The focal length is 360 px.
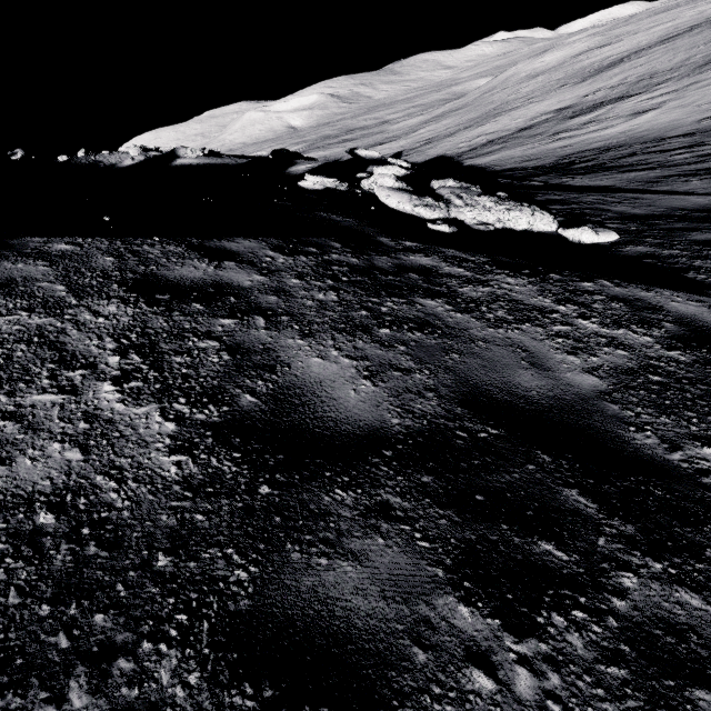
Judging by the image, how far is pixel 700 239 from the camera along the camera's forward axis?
632 cm

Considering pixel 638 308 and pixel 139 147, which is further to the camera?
pixel 139 147

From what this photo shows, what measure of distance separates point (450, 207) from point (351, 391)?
634 centimetres

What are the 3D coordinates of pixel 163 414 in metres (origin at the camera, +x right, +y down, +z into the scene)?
(-1.21, 0.38, 2.25)

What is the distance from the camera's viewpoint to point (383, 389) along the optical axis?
8.71 feet

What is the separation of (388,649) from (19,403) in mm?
2499

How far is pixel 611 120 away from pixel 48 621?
33.1 meters

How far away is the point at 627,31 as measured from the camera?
171 feet

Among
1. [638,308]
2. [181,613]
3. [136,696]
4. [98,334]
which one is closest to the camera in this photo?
[136,696]

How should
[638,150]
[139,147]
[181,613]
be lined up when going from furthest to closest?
1. [139,147]
2. [638,150]
3. [181,613]

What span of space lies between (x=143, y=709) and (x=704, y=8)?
81884 millimetres

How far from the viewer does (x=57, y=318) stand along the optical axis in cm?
290

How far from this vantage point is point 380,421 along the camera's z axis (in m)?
2.40

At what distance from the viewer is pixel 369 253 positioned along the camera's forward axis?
488 centimetres

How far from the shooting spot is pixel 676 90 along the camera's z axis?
2306 centimetres

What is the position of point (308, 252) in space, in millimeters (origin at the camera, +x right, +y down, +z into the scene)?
(-619, -1347, 4660)

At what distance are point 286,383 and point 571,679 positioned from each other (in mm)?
2076

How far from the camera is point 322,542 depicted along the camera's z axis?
1690 millimetres

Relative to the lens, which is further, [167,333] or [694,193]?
[694,193]

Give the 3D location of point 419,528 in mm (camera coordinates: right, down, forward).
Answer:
(321, 868, 1786)

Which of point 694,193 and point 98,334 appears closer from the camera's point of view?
point 98,334

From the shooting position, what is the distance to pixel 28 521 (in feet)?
5.51

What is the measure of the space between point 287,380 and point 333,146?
88553 mm
